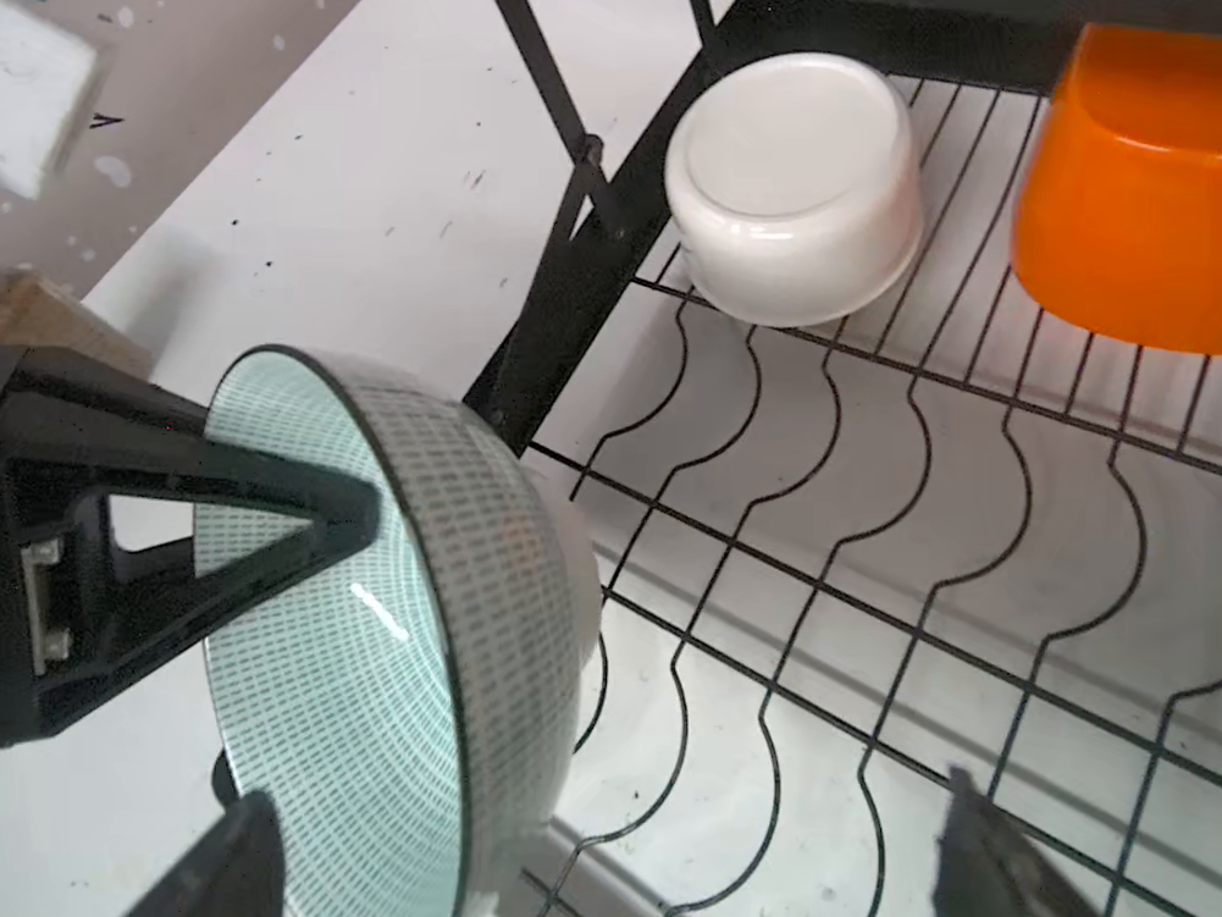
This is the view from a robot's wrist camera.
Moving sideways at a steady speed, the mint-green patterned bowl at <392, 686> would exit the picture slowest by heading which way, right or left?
right

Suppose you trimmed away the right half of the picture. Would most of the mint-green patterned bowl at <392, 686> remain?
yes

